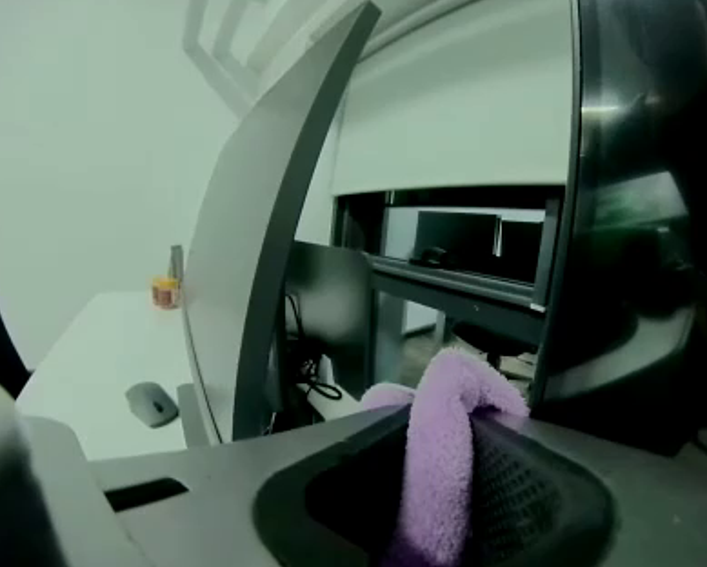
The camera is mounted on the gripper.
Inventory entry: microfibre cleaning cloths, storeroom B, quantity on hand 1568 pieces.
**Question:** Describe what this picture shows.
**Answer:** A fuzzy purple cloth hangs over the edge of a black basket-like opening in a grey surface, with monitors, a white desk and a grey mouse beyond it.

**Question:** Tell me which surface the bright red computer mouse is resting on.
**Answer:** The computer mouse is grey, not bright red, and it rests on a white desk.

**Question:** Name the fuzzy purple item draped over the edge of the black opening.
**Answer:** It is a soft, fluffy cloth.

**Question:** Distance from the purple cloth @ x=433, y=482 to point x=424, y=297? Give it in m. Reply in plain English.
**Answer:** 0.76 meters

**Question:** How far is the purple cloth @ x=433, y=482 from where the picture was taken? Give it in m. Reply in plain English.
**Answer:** 0.08 meters, roughly.

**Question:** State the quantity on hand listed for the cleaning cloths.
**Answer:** 1568 pieces

